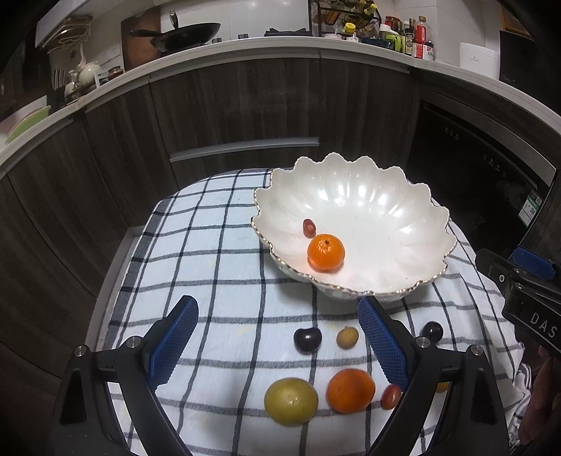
Report the depth value at the surface at column 161, row 252.
1: 725mm
2: 198mm
3: 305mm
4: 470mm
3
Report the depth value at the surface at column 412, row 159.
1: 232mm
2: 411mm
3: 729mm
4: 131mm
3
Report the depth value at the surface at column 104, row 216.
1: 757mm
2: 1220mm
3: 1967mm
4: 3172mm
1
Report the depth value at the surface at column 220, row 57.
1: 491mm
2: 697mm
1
